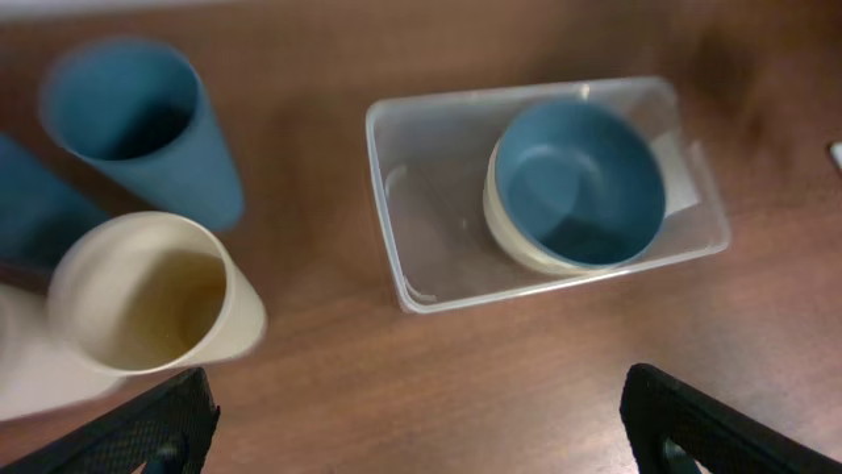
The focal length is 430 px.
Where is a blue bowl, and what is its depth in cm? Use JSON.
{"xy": [576, 175], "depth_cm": 46.4}
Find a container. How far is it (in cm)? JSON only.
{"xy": [434, 132], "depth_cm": 42.1}
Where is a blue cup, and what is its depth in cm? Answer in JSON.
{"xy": [126, 112], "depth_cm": 30.4}
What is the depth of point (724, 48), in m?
0.61
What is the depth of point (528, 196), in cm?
45.1
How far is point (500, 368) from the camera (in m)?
0.42
